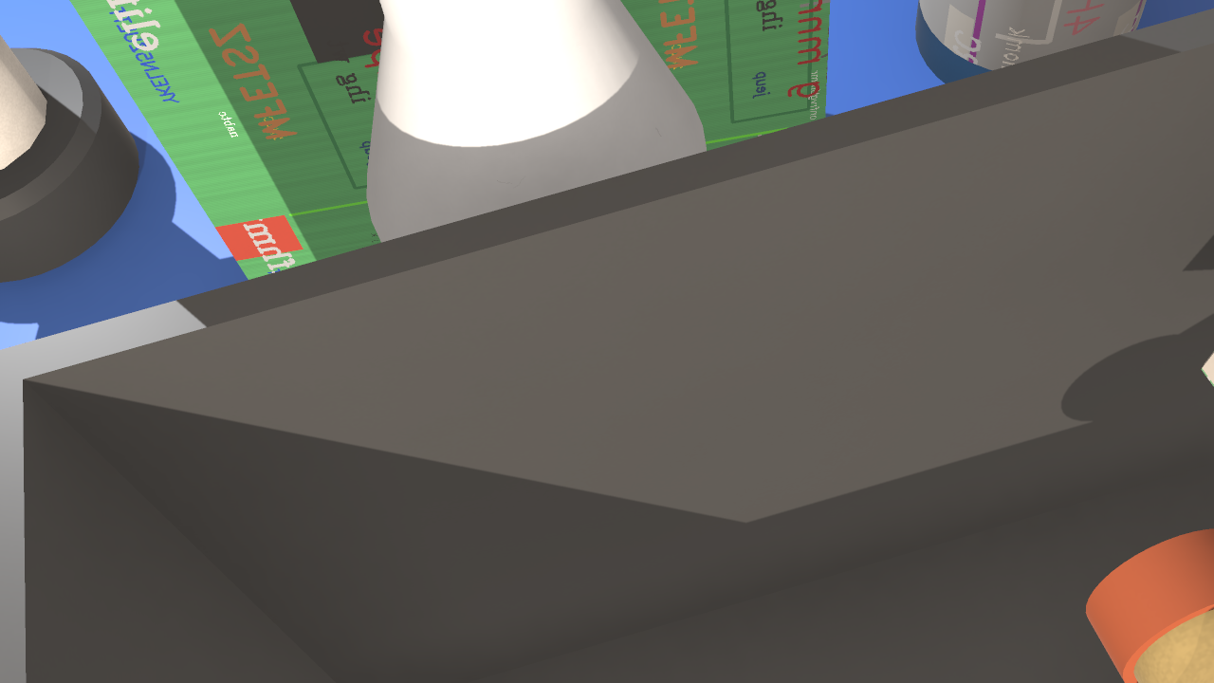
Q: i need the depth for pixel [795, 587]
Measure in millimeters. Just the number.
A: 317
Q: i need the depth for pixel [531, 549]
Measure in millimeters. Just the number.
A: 259
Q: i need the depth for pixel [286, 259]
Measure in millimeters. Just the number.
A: 338
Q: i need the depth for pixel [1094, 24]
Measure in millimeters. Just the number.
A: 360
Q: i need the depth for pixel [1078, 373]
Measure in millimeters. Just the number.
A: 256
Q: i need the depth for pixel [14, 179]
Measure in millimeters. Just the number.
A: 377
